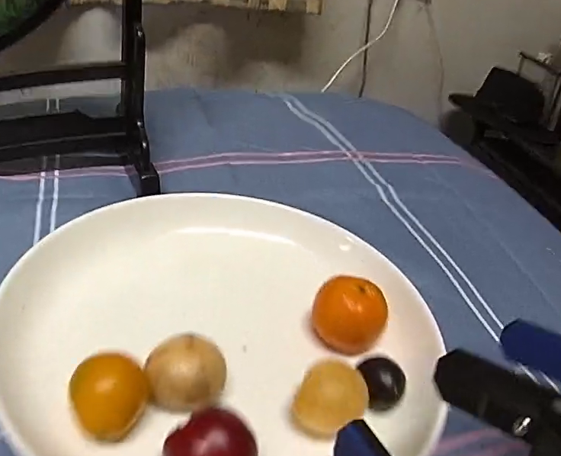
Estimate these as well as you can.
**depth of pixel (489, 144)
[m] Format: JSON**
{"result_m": 1.233}

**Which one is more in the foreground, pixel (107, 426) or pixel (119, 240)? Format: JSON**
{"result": "pixel (107, 426)"}

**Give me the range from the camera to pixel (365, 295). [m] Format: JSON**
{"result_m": 0.267}

